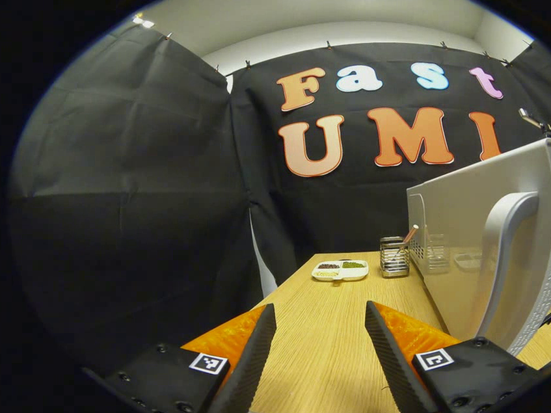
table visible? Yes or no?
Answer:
Yes
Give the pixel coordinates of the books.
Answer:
I can't see the books here.
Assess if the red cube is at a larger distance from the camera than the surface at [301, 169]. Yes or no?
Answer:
The camera can't see the red cube from here.
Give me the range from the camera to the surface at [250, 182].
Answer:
Approximately 115.1 centimetres
